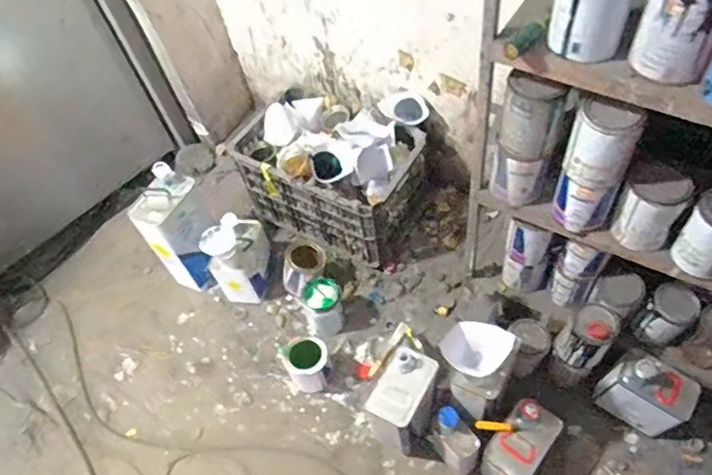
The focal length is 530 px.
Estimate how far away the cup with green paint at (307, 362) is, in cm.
137.4
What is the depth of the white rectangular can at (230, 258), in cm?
148.1
